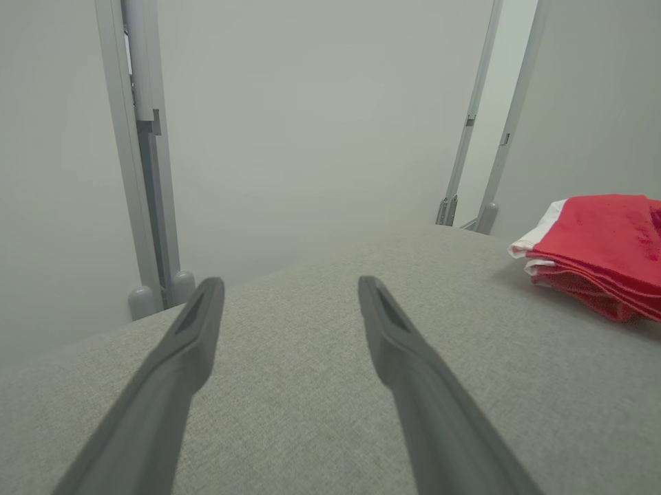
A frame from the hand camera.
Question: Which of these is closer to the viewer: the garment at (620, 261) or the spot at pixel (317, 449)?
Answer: spot at pixel (317, 449)

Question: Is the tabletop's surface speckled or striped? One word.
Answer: Speckled

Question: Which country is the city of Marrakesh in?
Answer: Marrakesh is in Morocco.

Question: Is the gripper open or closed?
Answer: The gripper is open.

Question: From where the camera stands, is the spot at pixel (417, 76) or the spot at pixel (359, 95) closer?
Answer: spot at pixel (359, 95)

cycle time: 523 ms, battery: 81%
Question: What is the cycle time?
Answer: The cycle time is 523 ms.

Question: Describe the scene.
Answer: Two grey gripper fingers reach over a speckled, light grey-beige surface. A folded stack of red fabric with white edging lies at the right. Pale panels with metal posts stand behind the surface.

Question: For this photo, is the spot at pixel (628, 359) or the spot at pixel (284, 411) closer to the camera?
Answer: spot at pixel (284, 411)

